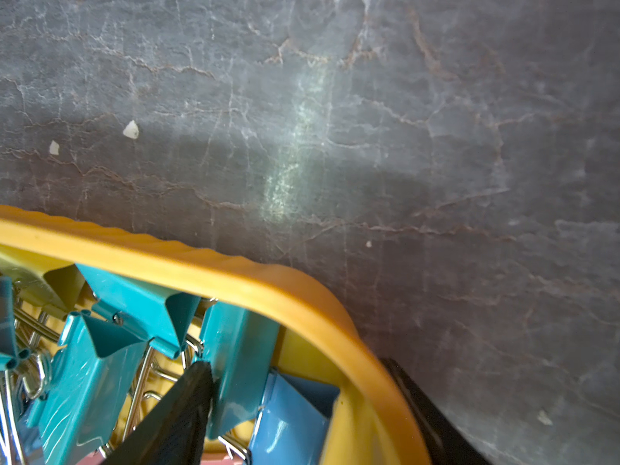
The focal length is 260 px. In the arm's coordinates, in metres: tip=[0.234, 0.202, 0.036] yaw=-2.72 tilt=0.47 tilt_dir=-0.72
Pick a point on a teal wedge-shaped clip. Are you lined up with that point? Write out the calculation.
Teal wedge-shaped clip: pixel (74, 415)
Spot straight below the gripper: (305, 339)
Offset right in the image ≈ -0.086 m
Offset up in the image ≈ -0.020 m
Image right, in the arm's axes = (cos(yaw), sin(yaw)) = (cos(-2.72), sin(-2.72)) = (-0.912, -0.409)
Image up, in the arm's axes = (-sin(yaw), cos(yaw)) = (0.409, -0.912)
Move = offset right × image right + offset up × image up = -0.086 × (-0.912, -0.409) + (-0.020) × (0.409, -0.912) = (0.070, 0.053) m
Target = tip + move = (0.234, 0.202) + (0.070, 0.053) = (0.304, 0.255) m
Length of the move = √(0.070² + 0.053²) = 0.088 m
Lined up (within 0.02 m)? 0.088 ≥ 0.02, so no
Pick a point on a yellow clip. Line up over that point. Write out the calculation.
Yellow clip: pixel (56, 291)
Spot straight below the gripper: (305, 339)
Offset right in the image ≈ -0.115 m
Offset up in the image ≈ 0.021 m
Image right, in the arm's axes = (cos(yaw), sin(yaw)) = (cos(-2.72), sin(-2.72)) = (-0.912, -0.409)
Image up, in the arm's axes = (-sin(yaw), cos(yaw)) = (0.409, -0.912)
Move = offset right × image right + offset up × image up = -0.115 × (-0.912, -0.409) + 0.021 × (0.409, -0.912) = (0.113, 0.028) m
Target = tip + move = (0.234, 0.202) + (0.113, 0.028) = (0.347, 0.230) m
Length of the move = √(0.113² + 0.028²) = 0.116 m
Lined up to begin with (within 0.02 m)? 0.116 ≥ 0.02, so no
